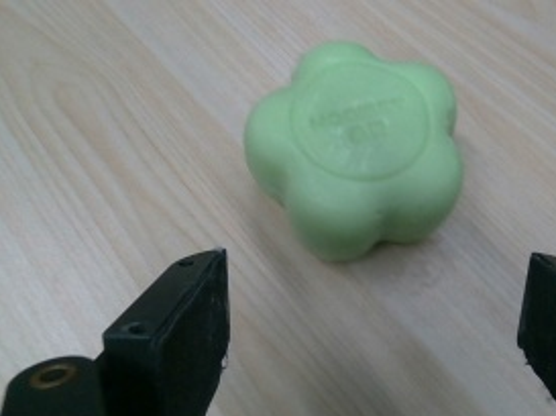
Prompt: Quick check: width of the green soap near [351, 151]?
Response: around 6.3 centimetres

